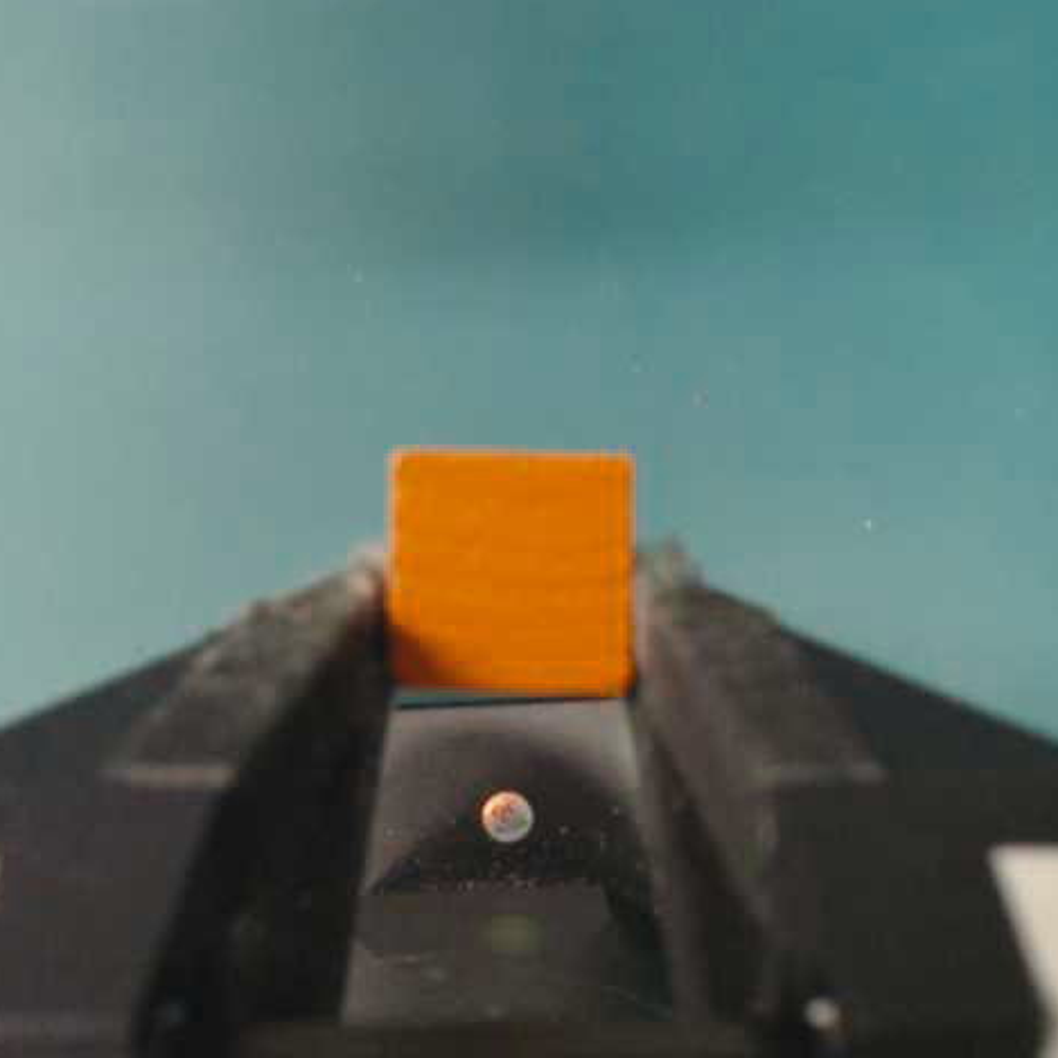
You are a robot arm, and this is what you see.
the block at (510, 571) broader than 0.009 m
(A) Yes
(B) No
A
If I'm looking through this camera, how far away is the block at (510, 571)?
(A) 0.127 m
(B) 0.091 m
A
